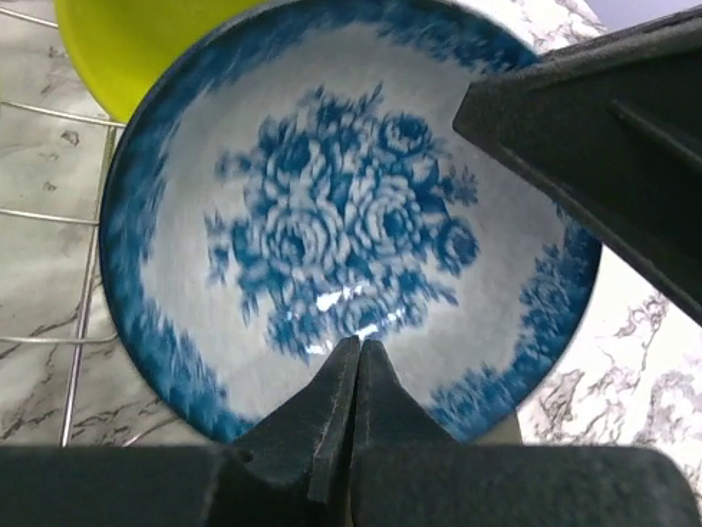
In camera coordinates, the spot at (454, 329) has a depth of 161 mm.
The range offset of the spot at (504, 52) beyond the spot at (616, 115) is 30 mm.
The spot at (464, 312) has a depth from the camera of 161 mm.
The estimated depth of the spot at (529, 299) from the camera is 155 mm.
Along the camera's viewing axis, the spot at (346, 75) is 143 mm out.
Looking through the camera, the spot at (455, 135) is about 156 mm away.
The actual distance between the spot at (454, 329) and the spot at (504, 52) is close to 75 mm.
